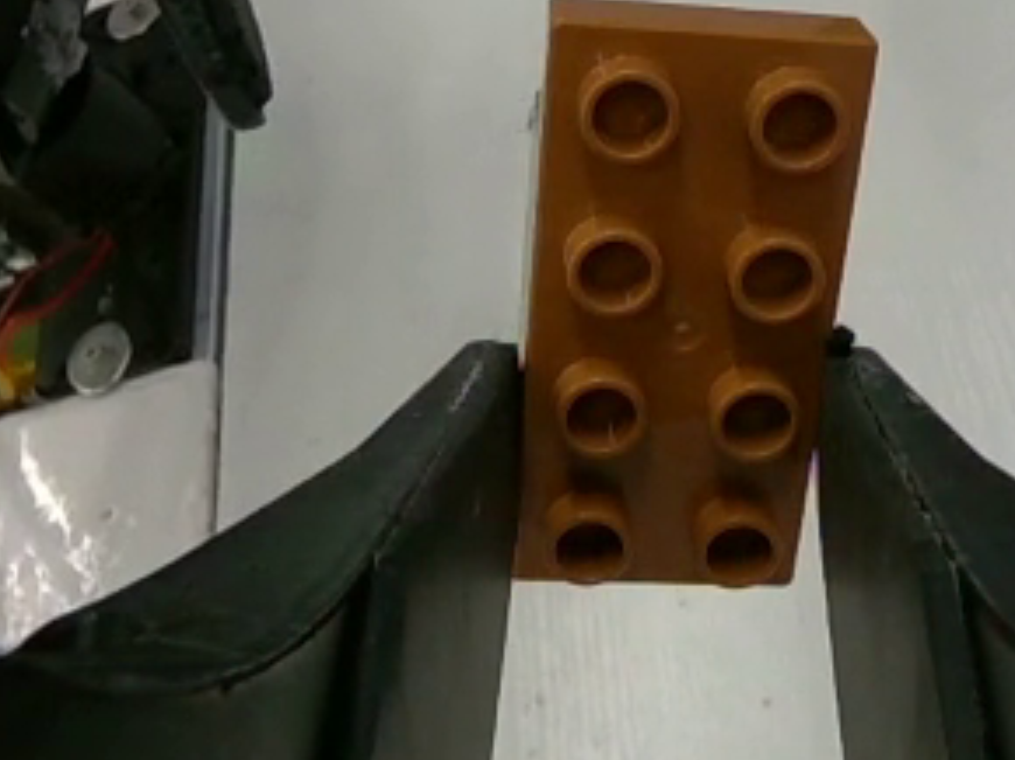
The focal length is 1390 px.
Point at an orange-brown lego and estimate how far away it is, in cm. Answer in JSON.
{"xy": [698, 131], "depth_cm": 13.3}
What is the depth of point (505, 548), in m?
0.133
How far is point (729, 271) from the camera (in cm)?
13.5
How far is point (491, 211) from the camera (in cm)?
52.2
